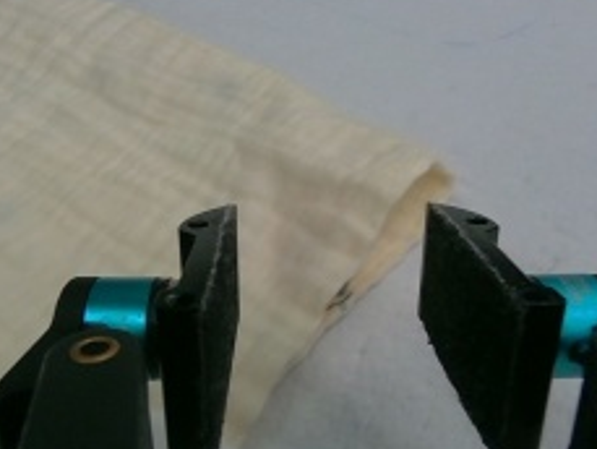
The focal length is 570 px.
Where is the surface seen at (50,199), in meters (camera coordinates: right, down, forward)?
(-0.081, -0.008, 0.181)

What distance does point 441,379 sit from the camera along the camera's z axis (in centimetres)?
14.0

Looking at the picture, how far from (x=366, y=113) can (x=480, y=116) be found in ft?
0.129

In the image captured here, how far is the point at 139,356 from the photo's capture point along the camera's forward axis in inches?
2.55

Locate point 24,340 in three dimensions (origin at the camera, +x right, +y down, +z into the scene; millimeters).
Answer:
(-74, 31, 150)

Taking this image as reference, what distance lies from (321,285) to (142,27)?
0.151 metres

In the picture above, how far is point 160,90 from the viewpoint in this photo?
0.215 meters

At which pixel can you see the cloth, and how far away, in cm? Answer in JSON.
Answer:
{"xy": [19, 142], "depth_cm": 20.0}

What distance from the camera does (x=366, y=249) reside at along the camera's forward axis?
0.165 m

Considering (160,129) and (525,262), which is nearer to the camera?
(525,262)

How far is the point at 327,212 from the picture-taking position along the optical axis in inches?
6.84

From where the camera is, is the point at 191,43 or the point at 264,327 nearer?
the point at 264,327

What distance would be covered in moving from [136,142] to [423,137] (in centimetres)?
9.9

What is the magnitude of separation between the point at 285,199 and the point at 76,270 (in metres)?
0.066

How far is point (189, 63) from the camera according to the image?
224 millimetres

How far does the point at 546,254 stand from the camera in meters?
0.162

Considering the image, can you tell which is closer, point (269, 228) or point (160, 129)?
point (269, 228)

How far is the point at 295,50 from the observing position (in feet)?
0.742
